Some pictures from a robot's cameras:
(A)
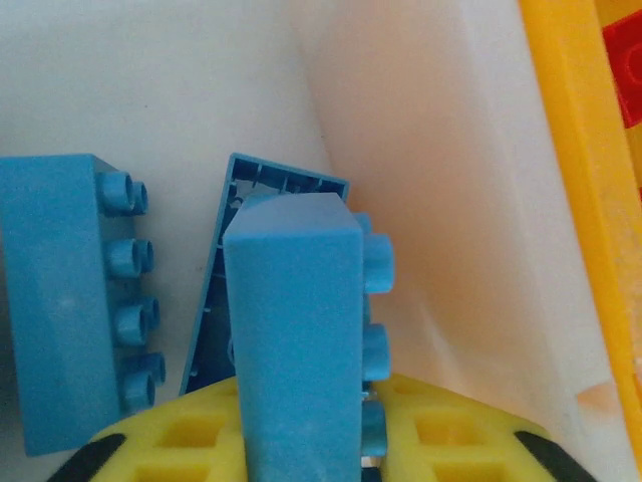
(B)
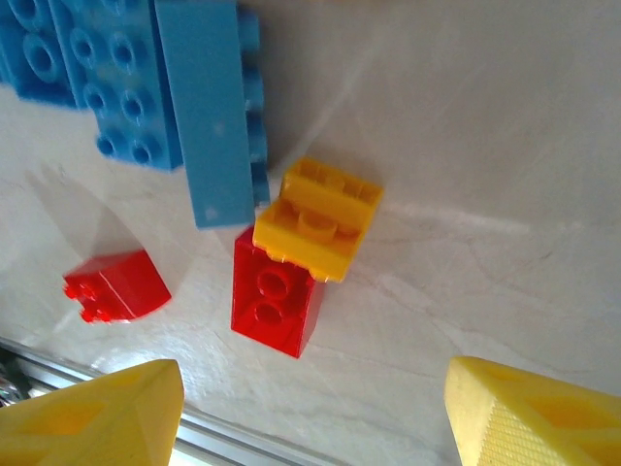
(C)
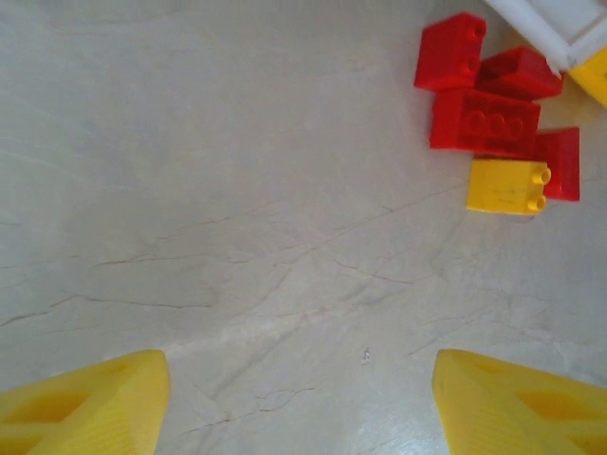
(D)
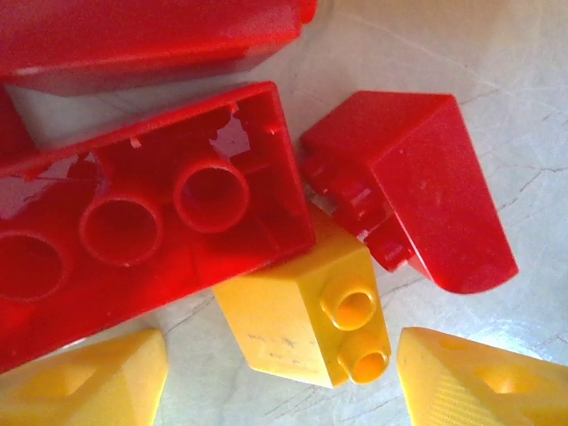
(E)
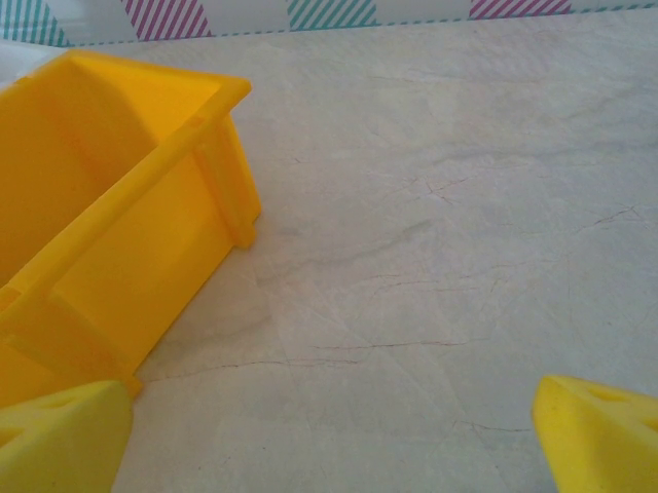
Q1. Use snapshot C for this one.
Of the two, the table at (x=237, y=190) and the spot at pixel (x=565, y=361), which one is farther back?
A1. the spot at pixel (x=565, y=361)

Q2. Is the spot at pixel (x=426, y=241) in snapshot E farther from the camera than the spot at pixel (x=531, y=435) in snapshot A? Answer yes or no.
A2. yes

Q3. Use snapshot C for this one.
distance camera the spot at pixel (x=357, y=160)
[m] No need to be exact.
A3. 0.20 m

